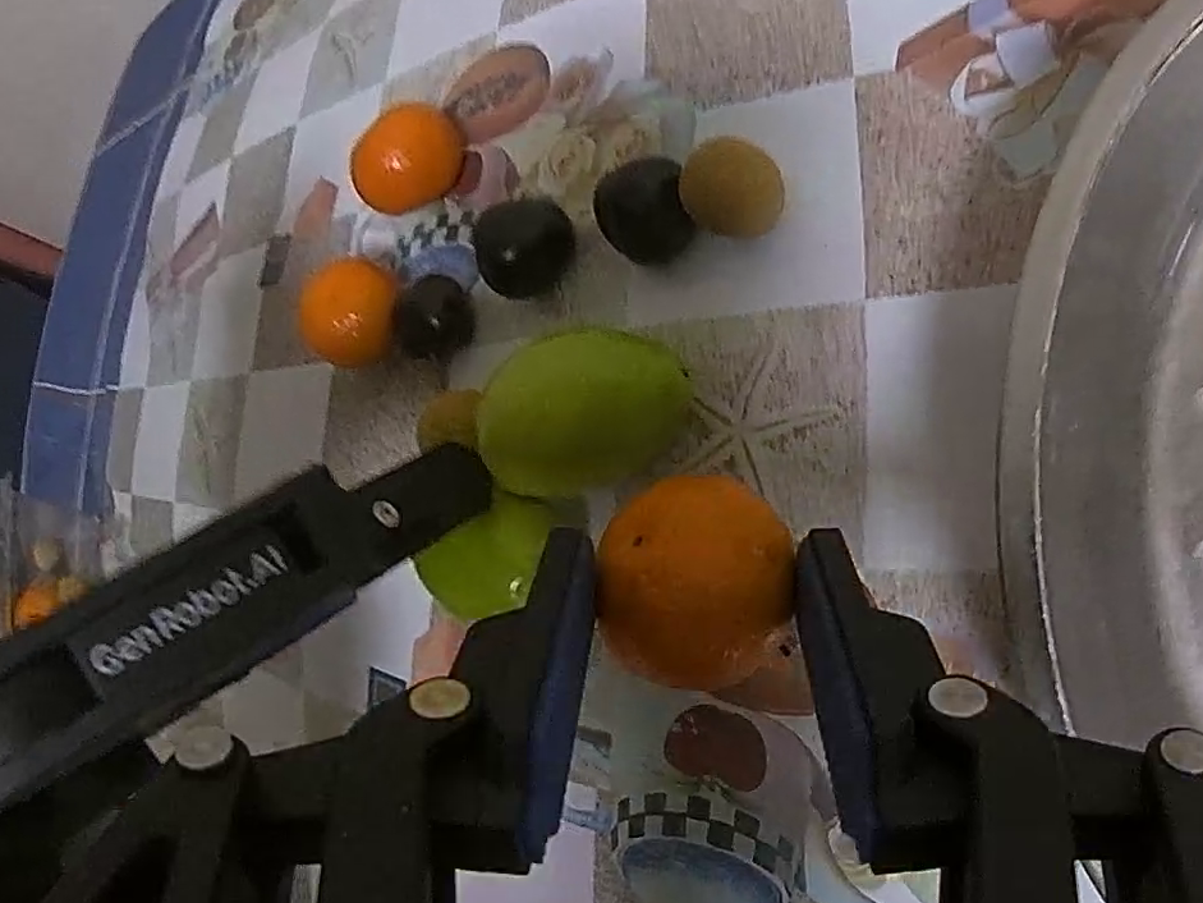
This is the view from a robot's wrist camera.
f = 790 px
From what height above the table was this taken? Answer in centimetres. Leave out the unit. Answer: 16.7
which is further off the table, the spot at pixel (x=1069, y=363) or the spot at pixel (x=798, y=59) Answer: spot at pixel (x=1069, y=363)
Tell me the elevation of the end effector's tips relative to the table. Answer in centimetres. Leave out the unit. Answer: 4.9
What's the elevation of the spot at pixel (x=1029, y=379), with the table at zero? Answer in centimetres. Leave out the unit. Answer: 3.2
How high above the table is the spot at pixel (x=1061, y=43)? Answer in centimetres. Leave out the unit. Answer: 0.0
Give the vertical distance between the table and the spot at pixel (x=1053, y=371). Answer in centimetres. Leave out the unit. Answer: 3.0
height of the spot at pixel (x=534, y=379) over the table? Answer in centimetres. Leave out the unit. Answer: 3.1
